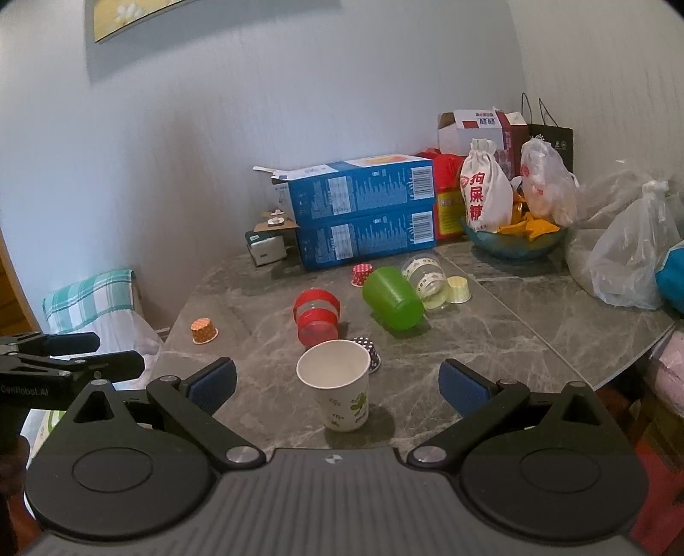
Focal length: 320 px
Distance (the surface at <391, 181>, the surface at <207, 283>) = 0.508m
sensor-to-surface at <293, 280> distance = 0.678m
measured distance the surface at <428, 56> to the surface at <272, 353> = 0.921m
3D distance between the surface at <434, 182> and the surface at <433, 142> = 0.313m
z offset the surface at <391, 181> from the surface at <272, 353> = 0.181m
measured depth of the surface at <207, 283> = 0.759m
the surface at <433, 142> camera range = 0.871m
